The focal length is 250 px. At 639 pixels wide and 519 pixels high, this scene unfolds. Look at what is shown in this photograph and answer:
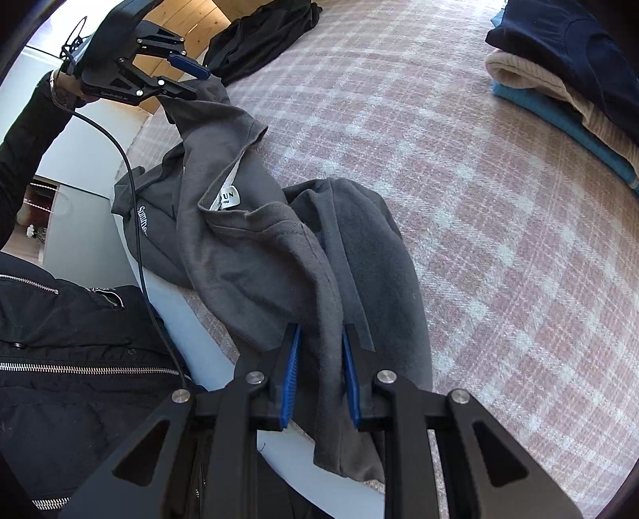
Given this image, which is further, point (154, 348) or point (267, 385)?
point (154, 348)

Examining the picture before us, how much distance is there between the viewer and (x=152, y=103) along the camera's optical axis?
0.495m

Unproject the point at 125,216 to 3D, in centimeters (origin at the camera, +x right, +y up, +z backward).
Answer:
(-32.0, 7.5, -31.3)

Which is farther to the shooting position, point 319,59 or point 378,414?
point 319,59

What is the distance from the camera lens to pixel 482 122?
5.58 inches

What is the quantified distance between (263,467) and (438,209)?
266 mm

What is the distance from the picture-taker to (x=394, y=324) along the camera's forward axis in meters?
0.125

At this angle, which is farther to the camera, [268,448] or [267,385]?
[268,448]

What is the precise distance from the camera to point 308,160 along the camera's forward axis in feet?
0.687

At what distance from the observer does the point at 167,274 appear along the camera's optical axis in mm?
257

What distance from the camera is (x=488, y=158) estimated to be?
13.8 cm

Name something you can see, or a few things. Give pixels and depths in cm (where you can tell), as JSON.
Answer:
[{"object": "black cable", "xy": [133, 192]}, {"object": "neck label", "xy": [229, 197], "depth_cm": 18.7}]

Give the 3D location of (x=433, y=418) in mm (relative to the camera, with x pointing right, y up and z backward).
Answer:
(36, -49, -59)

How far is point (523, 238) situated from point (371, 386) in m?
0.137

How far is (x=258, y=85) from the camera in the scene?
0.280m

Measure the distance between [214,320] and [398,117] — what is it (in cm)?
25.4

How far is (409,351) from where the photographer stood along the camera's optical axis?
11.9 centimetres

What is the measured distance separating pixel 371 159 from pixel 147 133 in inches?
26.84
